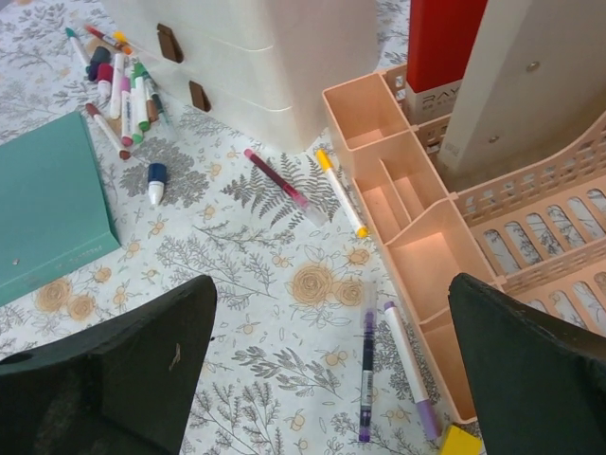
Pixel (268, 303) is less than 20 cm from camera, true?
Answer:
No.
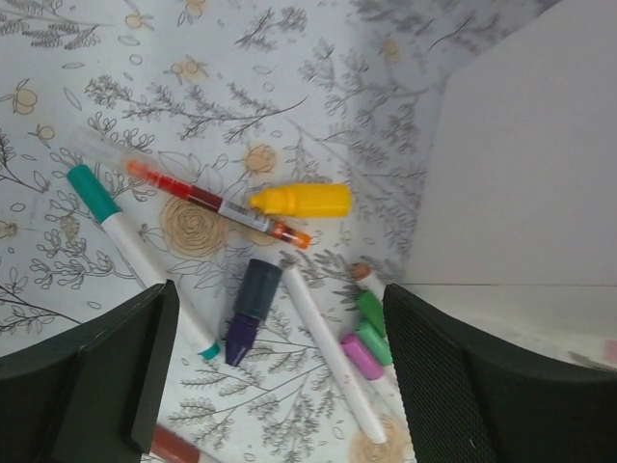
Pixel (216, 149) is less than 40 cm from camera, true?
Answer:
Yes.
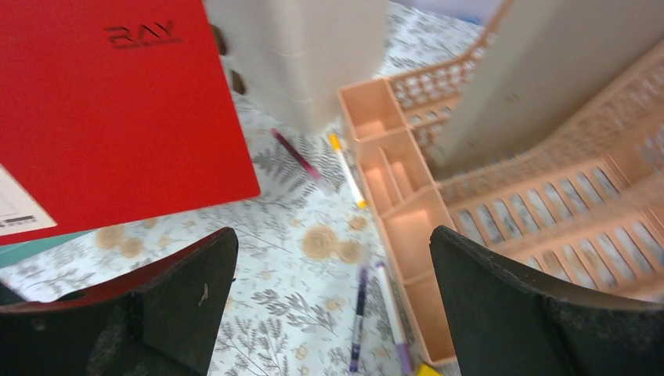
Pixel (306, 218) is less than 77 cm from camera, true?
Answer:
Yes.
